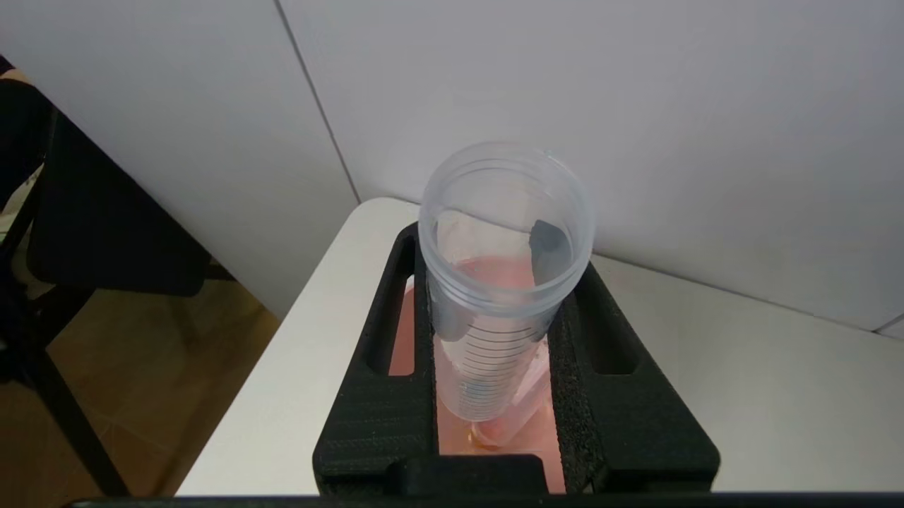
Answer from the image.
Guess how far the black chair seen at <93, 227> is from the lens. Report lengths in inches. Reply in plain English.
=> The camera depth at the black chair seen at <93, 227> is 25.4 inches.
